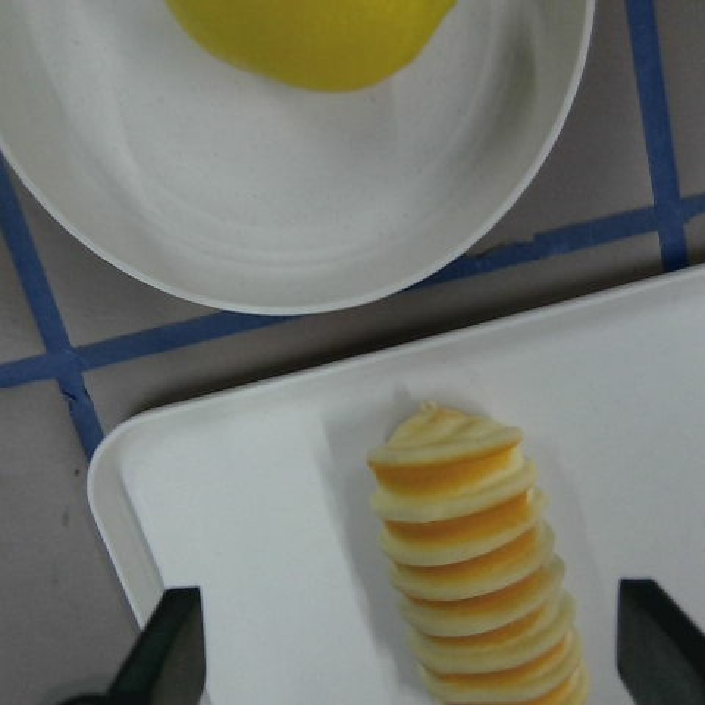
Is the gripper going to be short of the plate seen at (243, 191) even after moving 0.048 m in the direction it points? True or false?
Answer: true
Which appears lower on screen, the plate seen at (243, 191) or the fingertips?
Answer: the fingertips
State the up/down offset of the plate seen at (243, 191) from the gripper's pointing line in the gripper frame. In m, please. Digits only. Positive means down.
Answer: -0.106
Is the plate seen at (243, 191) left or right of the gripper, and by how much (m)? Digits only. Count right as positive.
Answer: -0.053
